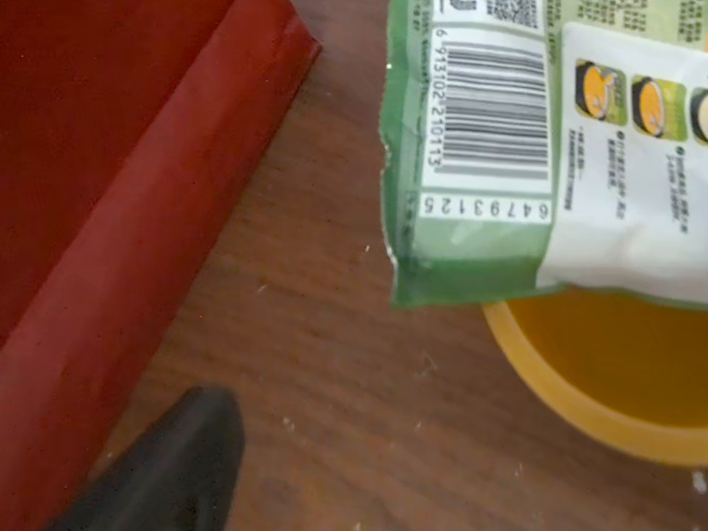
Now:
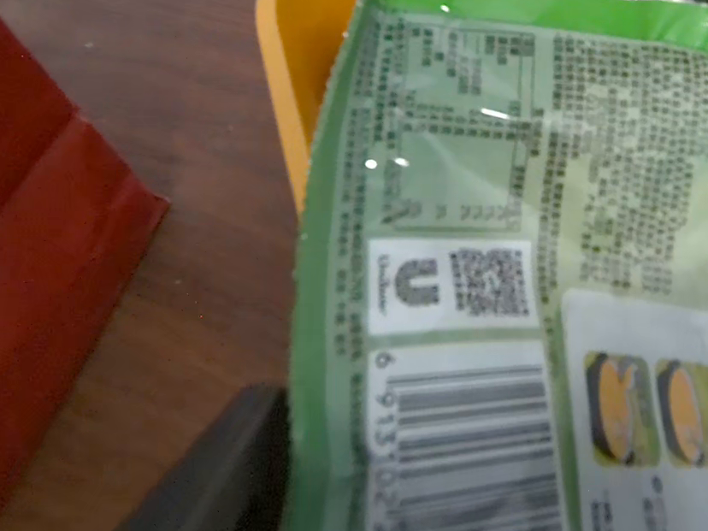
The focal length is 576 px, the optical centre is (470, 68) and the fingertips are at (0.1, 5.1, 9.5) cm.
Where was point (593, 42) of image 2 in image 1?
out of view
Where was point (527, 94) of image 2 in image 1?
out of view
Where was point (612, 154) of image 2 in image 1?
out of view
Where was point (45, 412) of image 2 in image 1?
[251, 160]
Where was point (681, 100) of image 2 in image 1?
out of view
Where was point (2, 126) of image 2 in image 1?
out of view
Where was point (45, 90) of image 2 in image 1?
out of view
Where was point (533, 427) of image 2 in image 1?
[532, 81]
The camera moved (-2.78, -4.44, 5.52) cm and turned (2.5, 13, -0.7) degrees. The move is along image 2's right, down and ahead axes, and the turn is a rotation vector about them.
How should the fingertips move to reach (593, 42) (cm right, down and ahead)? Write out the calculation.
Same point in image 1: out of view, so can't triangulate
Depth by eye ~ 11.5 cm
Right of the camera = (x - centre x) * depth / focal length = (593 - 470) * 11.5 / 576 = 2.5 cm
Down from the camera = (y - centre y) * depth / focal length = (42 - 68) * 11.5 / 576 = -0.5 cm
Offset = (right, down, depth) - fingertips = (2.5, -0.5, 11.5) - (0.1, 5.1, 9.5) = (2.4, -5.6, 2.0) cm
Between the fingers? no
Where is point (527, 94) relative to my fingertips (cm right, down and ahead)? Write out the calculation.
Same point in image 1: out of view, so can't triangulate
Depth by eye ~ 10.8 cm
Right of the camera = (x - centre x) * depth / focal length = (527 - 470) * 10.8 / 576 = 1.1 cm
Down from the camera = (y - centre y) * depth / focal length = (94 - 68) * 10.8 / 576 = 0.5 cm
Offset = (right, down, depth) - fingertips = (1.1, 0.5, 10.8) - (0.1, 5.1, 9.5) = (1.0, -4.6, 1.3) cm
Between the fingers? no
